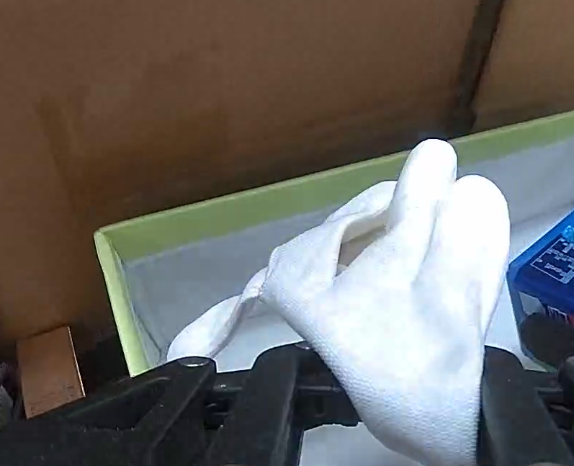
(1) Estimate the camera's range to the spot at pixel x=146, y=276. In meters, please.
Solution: About 0.200 m from the camera.
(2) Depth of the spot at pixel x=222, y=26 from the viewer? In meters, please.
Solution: The spot at pixel x=222, y=26 sits about 0.168 m away.
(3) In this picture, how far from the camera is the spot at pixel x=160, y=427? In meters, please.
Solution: Approximately 0.076 m.
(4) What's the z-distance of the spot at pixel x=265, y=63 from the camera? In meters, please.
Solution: Roughly 0.186 m.
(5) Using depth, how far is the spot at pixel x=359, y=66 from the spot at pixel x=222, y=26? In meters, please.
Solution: ~0.063 m
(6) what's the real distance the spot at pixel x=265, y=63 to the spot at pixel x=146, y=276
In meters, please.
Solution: roughly 0.091 m
